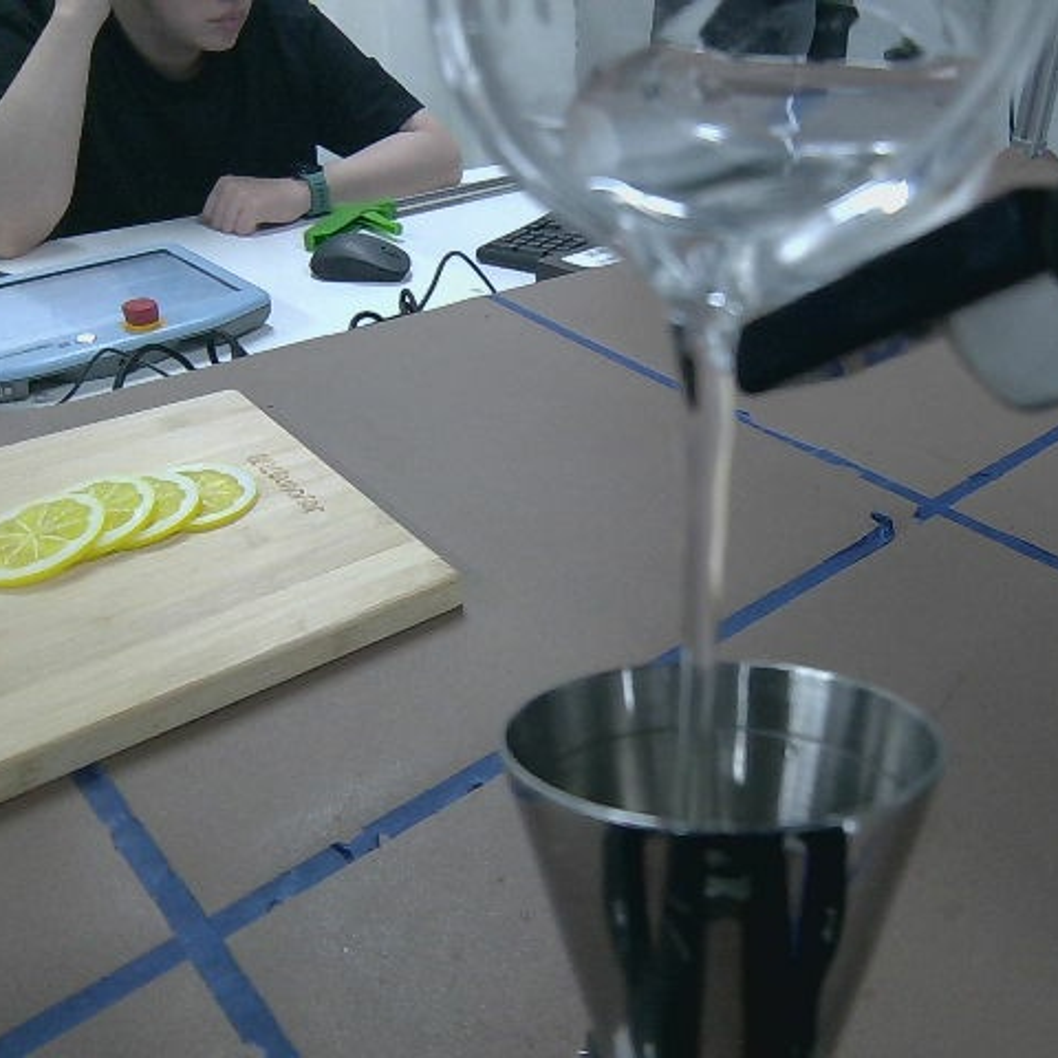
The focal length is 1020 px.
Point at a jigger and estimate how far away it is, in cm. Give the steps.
Location: (721, 915)
Edges: (538, 860), (904, 860)
Size in pixels = 904 − 538 = 366 px
Actual size ≈ 3.7 cm
Depth = focal length × actual size ÷ size in pixels = 1020 × 3.7 ÷ 366 = 10.3 cm
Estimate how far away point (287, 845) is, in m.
0.337
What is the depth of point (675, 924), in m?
0.098
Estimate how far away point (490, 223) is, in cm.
128.4
